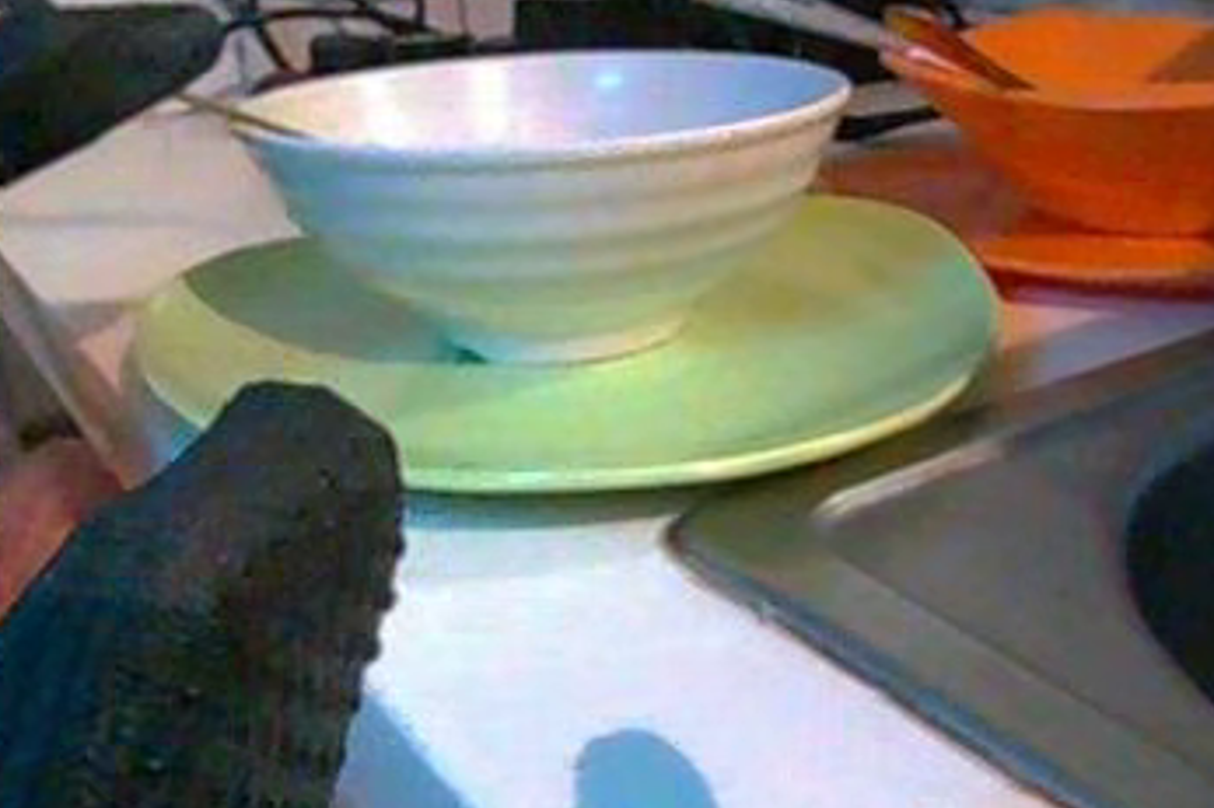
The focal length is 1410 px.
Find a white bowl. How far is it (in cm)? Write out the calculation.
Position in the image: (551, 204)
Endpoints: (288, 208), (788, 208)
Span in pixels = 788 − 288 = 500 px
Actual span ≈ 11.6 cm
Distance = focal length × actual span ÷ span in pixels = 1410 × 11.6 ÷ 500 = 32.7 cm
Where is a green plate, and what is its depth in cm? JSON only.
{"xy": [851, 327], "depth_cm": 35.7}
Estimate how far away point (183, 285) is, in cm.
39.1
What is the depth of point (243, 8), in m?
0.78
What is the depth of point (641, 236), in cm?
31.4
